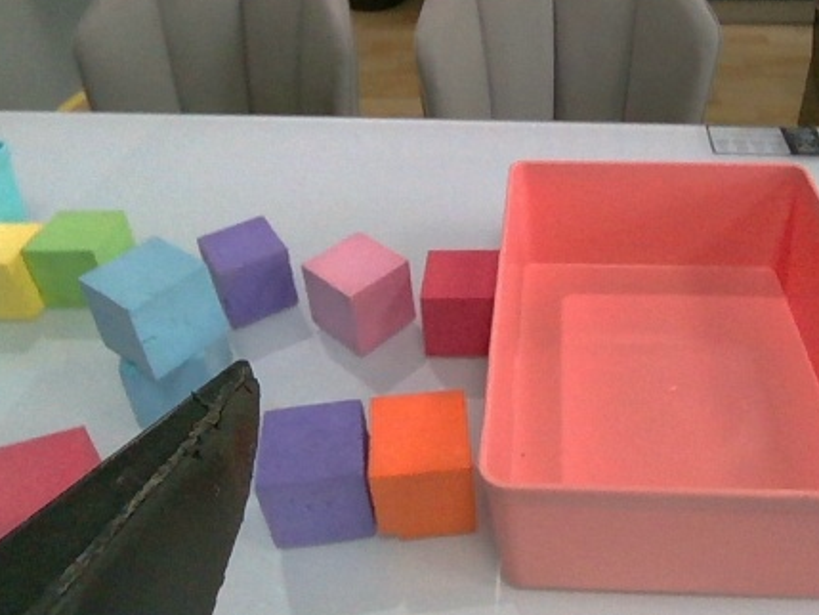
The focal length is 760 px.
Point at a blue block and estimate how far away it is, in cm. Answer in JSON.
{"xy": [151, 300], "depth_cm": 48.5}
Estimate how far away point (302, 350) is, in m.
0.604
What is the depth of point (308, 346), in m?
0.608
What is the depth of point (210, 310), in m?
0.531
